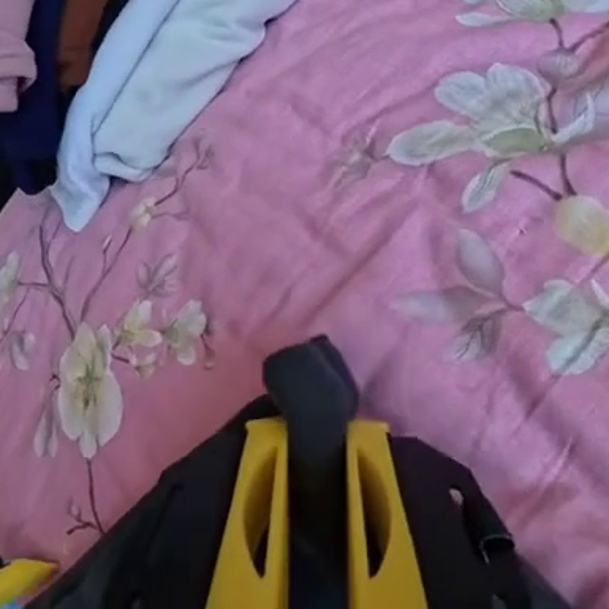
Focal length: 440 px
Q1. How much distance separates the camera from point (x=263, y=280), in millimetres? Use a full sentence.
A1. The distance from the camera to point (x=263, y=280) is 218 mm.

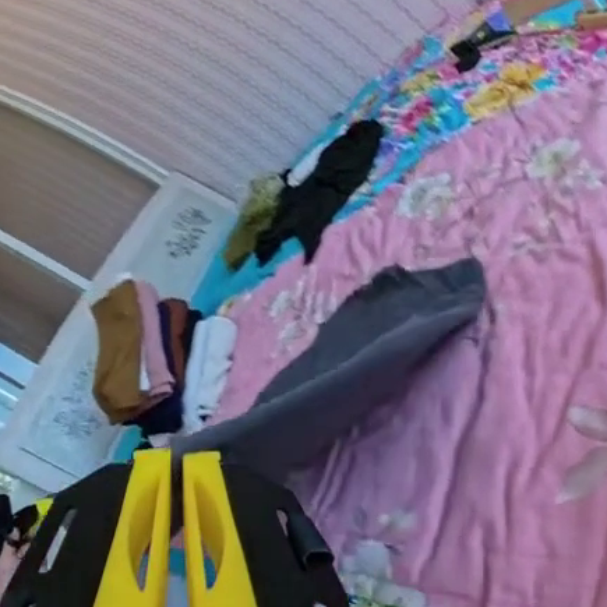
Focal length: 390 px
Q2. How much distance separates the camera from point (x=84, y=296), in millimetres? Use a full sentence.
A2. The distance from the camera to point (x=84, y=296) is 1458 mm.

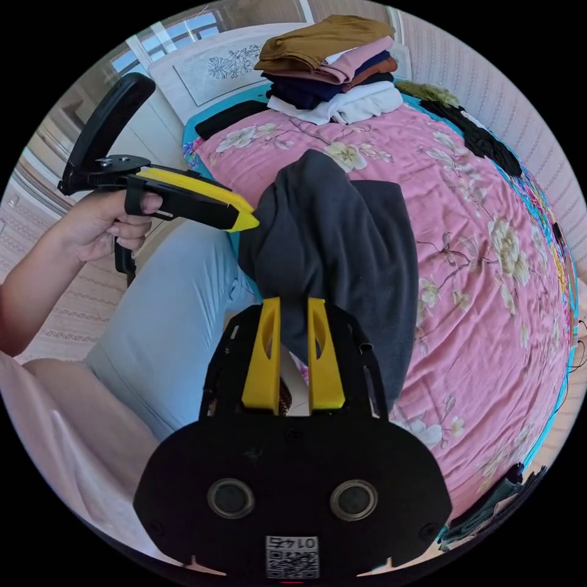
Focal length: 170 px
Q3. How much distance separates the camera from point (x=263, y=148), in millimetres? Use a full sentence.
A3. The distance from the camera to point (x=263, y=148) is 264 mm.

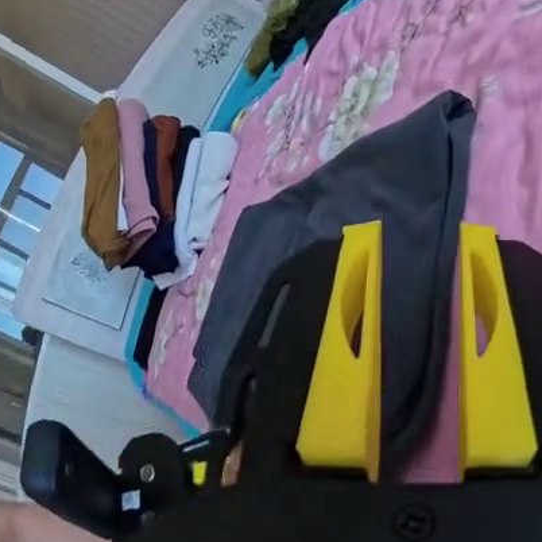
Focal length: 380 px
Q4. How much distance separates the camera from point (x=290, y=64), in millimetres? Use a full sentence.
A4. The distance from the camera to point (x=290, y=64) is 789 mm.

